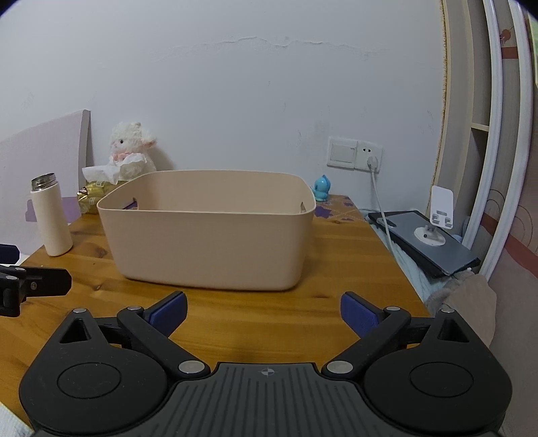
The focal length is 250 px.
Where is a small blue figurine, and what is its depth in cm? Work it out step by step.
Pixel: (322, 187)
Edge pixels: (318, 178), (326, 201)
Size in pixels = sqrt((326 - 318)**2 + (201 - 178)**2) = 24 px
Real size ~ 6.6 cm
Depth = focal length * real size / size in pixels = 250 * 6.6 / 24 = 68.8 cm
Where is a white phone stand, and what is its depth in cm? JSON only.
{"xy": [437, 219], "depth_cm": 51.3}
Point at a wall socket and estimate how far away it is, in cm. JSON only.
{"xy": [354, 155], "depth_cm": 68.5}
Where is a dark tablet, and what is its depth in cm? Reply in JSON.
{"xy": [448, 256], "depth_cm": 50.7}
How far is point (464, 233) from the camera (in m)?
0.715
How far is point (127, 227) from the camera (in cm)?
27.0
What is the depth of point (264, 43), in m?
0.548
